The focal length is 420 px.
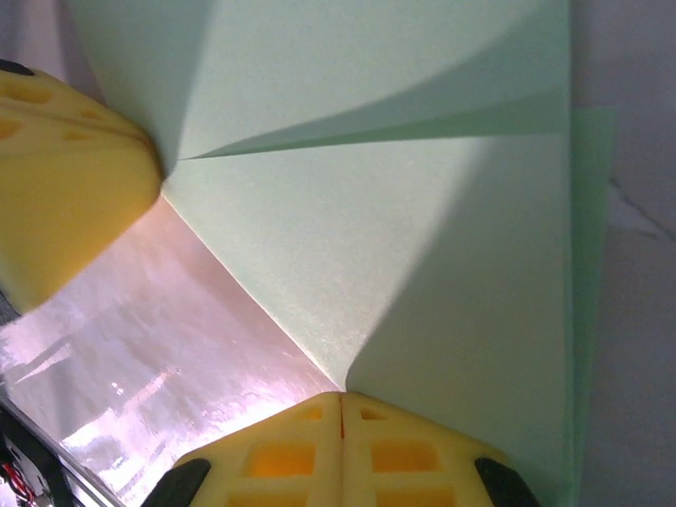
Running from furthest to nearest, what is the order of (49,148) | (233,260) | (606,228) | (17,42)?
1. (17,42)
2. (233,260)
3. (49,148)
4. (606,228)

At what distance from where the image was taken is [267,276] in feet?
0.300

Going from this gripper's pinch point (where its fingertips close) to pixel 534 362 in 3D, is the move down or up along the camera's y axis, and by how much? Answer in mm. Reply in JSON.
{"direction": "up", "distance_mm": 19}

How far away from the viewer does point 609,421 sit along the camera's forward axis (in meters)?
0.061

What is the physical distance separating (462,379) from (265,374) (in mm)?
53

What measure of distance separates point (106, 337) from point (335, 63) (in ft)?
0.452

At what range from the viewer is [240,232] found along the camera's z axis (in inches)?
3.61

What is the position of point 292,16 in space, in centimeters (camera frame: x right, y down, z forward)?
(-0.7, -3.9, 6.7)

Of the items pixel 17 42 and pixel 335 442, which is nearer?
pixel 335 442

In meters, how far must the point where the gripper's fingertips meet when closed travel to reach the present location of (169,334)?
0.063

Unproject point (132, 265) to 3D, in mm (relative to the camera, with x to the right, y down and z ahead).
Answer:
(-62, 2, 124)

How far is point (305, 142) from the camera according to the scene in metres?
0.073

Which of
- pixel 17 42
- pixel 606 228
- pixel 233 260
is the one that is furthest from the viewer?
pixel 17 42

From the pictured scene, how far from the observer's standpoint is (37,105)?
8.8 centimetres

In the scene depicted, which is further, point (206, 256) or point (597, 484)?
point (206, 256)

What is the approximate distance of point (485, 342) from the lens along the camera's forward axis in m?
0.067

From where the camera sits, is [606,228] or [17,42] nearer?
[606,228]

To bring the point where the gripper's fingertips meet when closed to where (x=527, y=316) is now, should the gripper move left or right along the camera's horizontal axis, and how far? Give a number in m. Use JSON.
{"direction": "right", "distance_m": 0.028}

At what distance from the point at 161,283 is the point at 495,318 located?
0.304 feet

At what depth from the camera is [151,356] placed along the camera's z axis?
0.138 meters

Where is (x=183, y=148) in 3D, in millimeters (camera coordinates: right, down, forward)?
(-34, -24, 92)

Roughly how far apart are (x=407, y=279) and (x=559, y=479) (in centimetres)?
4.2

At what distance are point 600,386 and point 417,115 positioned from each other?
0.048 metres

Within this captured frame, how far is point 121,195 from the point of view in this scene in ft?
0.292

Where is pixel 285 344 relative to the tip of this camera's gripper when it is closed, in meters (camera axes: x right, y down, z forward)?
(-0.013, -0.015, 0.004)

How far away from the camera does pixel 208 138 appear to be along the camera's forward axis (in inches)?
3.41

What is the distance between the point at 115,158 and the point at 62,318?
4.80 inches
